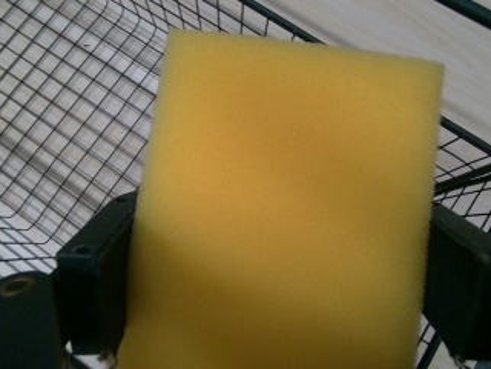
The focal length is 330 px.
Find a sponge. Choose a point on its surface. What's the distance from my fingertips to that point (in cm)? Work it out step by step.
Where the fingertips would meet: pixel (263, 210), depth ≈ 11.2 cm
Sponge: pixel (289, 208), depth ≈ 6.8 cm
Forward = object depth - fingertip depth = 6.8 - 11.2 = -4.4 cm
Right of the fingertips ≈ 0.2 cm
Down from the fingertips ≈ -0.4 cm
Distance = √(forward² + right² + down²) = √((-4.4)² + 0.2² + (-0.4)²) = 4.4 cm
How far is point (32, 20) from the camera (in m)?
0.215
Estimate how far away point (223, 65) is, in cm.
7.1
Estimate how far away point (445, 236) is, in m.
0.069
